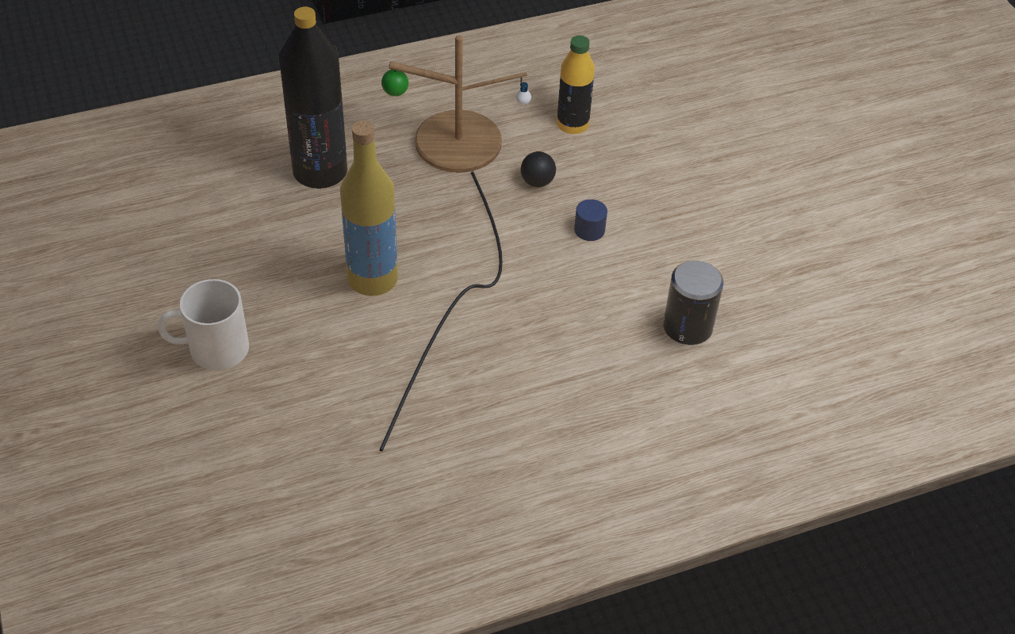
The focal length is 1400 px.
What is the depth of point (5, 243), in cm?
213.3
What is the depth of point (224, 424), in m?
1.930
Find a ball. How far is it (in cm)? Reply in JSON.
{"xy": [538, 169], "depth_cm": 220.3}
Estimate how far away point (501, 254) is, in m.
2.143
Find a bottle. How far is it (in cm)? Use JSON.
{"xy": [313, 104], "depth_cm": 209.4}
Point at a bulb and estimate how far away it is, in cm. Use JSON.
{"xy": [523, 94], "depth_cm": 221.6}
